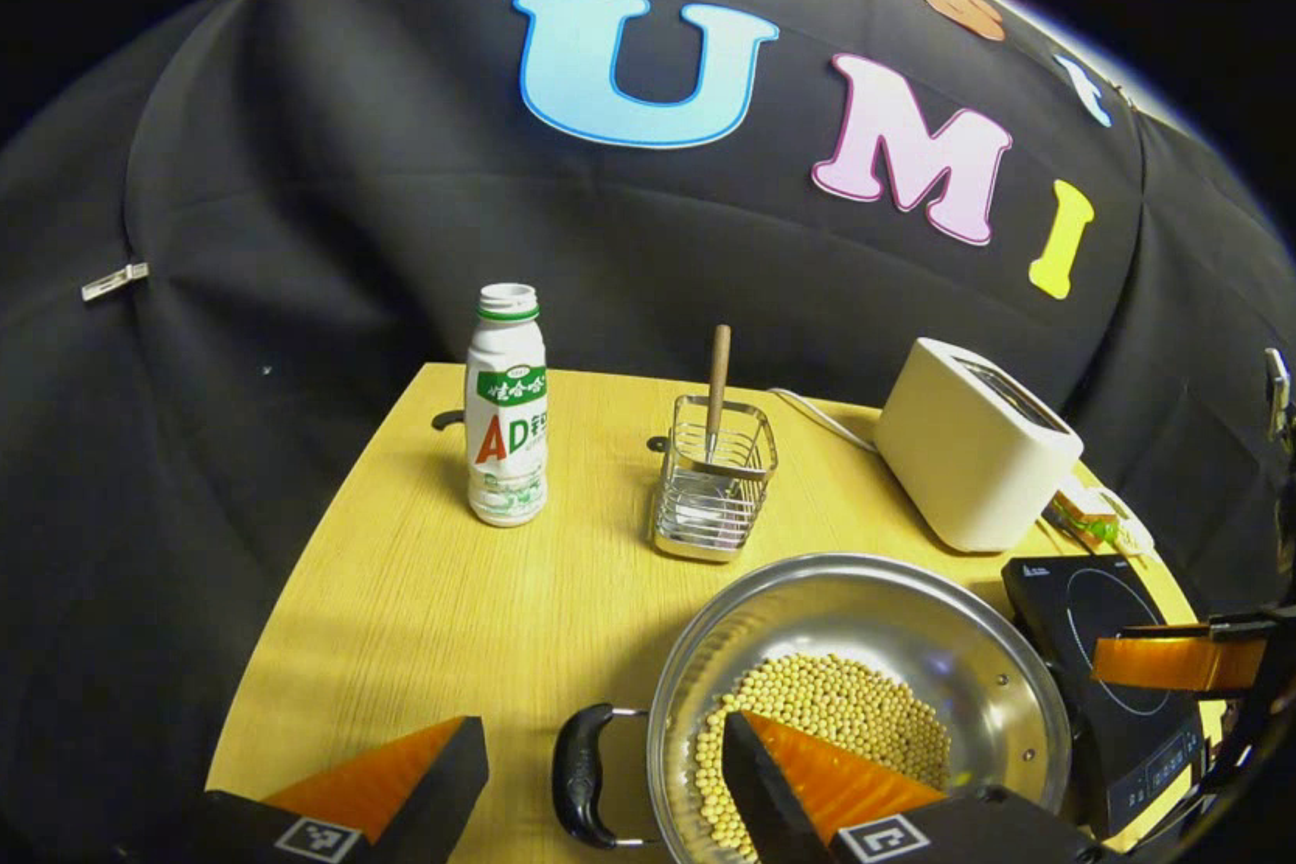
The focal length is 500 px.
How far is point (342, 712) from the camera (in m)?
0.23
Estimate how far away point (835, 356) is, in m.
0.71
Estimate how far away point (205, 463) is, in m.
0.53
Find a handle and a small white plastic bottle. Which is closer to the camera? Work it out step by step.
Handle: pixel (718, 365), depth ≈ 38.3 cm
Small white plastic bottle: pixel (504, 353), depth ≈ 29.7 cm
Comparison: 29.7 < 38.3
Answer: small white plastic bottle
